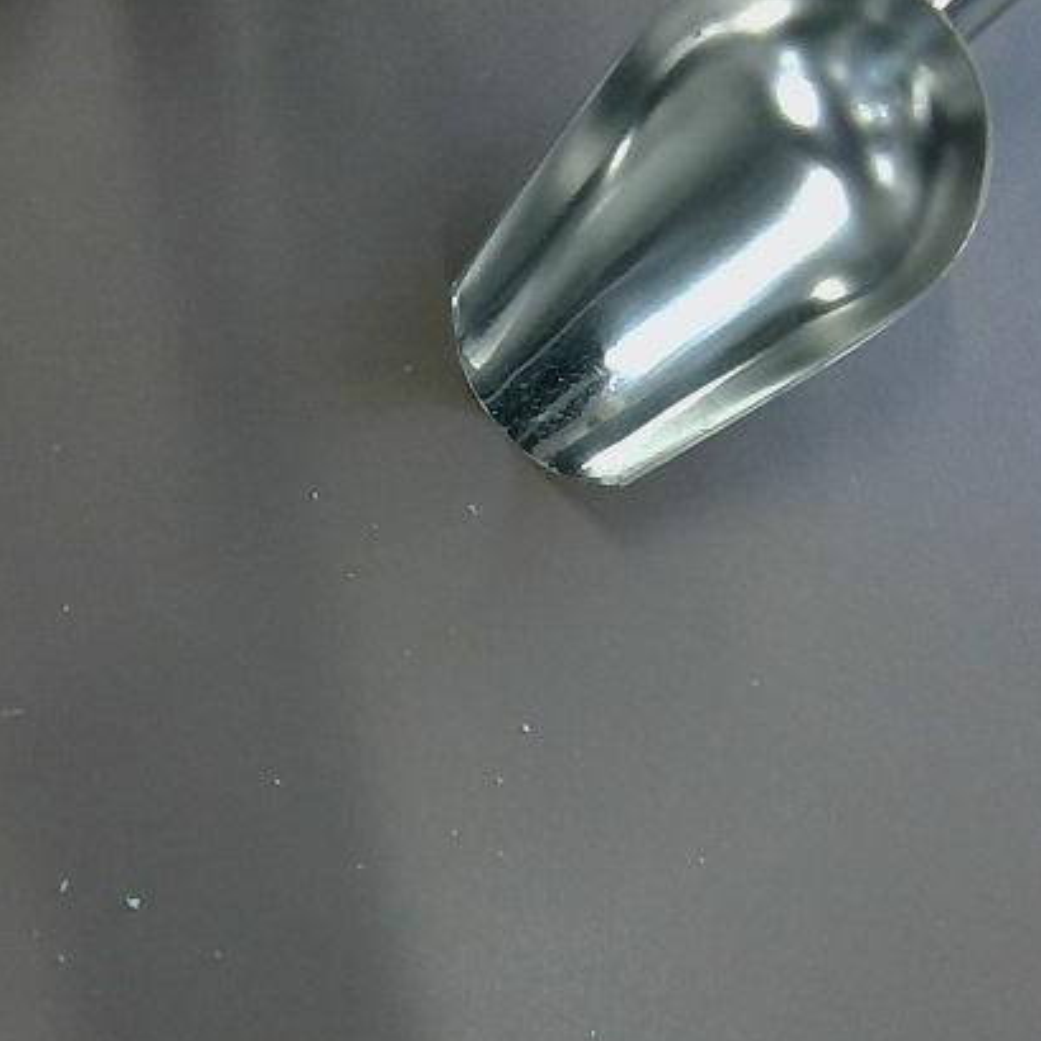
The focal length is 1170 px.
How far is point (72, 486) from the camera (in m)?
0.325
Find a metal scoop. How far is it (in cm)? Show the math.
Location: (732, 224)
Edge pixels: (637, 41), (918, 299)
Size in the image = √((918 − 637)² + (299 − 41)²) = 381 px
Actual size ≈ 9.6 cm
Depth = focal length × actual size ÷ size in the image = 1170 × 9.6 ÷ 381 = 29.5 cm
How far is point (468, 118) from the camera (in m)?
0.330
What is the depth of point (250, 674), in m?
0.325
